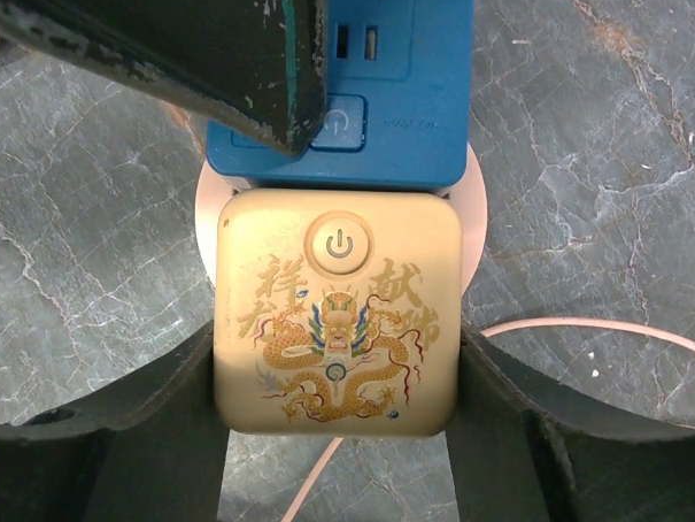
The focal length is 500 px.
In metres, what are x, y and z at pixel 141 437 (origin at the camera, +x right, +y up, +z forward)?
(-0.031, -0.027, 0.075)

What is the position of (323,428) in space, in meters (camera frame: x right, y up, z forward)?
(-0.005, -0.037, 0.110)

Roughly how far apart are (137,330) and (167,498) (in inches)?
4.87

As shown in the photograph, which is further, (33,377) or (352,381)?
(33,377)

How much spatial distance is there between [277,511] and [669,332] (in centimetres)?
16.3

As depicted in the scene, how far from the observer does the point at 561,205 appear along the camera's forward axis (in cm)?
19.9

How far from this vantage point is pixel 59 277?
0.20 m

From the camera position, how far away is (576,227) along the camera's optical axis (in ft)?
0.65

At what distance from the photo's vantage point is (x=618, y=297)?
0.20 metres

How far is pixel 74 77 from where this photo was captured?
199mm

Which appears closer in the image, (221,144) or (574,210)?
(221,144)

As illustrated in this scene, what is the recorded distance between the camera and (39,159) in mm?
198

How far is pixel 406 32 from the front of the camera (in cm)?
11.2

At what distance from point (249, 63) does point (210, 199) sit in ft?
0.38

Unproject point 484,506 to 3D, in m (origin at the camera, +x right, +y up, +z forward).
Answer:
(0.027, -0.049, 0.099)

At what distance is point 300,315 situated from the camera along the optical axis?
110mm

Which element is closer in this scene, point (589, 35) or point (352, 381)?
point (352, 381)

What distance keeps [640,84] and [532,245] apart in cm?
7.9

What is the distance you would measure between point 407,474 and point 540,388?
0.408 ft

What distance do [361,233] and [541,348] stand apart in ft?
0.40

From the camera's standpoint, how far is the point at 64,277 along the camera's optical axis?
0.20m
